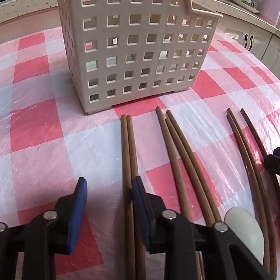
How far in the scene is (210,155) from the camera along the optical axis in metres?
0.168

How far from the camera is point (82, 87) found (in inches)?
5.46

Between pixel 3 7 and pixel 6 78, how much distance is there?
0.571 ft

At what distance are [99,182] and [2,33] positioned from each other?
1.229 feet

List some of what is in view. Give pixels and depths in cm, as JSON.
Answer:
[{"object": "perforated cream utensil basket", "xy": [133, 38], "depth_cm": 12.1}]

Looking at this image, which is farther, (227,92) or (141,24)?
(227,92)

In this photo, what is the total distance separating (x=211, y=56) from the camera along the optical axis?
298mm

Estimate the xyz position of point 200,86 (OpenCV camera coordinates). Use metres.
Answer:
(0.087, -0.073, 0.230)

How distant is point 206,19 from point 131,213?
18.4cm

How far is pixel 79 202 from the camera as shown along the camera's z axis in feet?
0.284

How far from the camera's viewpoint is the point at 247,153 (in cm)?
17.7

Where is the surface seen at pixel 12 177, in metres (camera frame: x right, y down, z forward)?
(-0.110, 0.033, 0.122)

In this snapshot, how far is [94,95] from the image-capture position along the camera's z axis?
0.154m

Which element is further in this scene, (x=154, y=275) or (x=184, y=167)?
(x=184, y=167)

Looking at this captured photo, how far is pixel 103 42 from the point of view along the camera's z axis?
0.112m

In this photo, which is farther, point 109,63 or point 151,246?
point 109,63

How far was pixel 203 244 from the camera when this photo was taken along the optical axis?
0.067m

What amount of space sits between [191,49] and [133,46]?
0.231 ft
